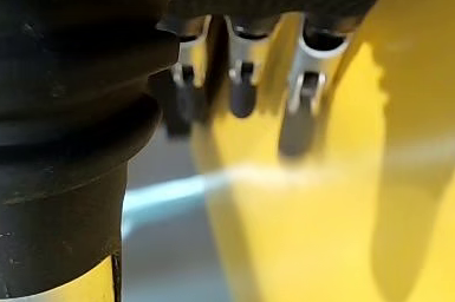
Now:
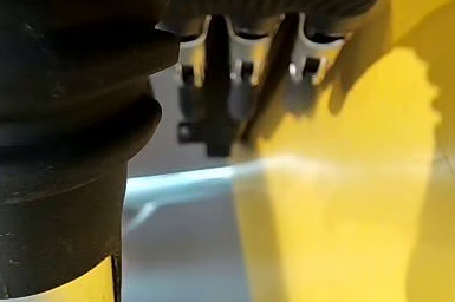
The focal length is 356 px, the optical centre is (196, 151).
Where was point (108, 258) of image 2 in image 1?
on the gripper
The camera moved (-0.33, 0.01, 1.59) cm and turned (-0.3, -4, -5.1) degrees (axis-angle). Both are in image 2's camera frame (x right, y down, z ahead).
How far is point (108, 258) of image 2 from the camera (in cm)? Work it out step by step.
Same point in image 1: it moves with the camera, so can't triangulate
Estimated depth ≈ 7.7 cm
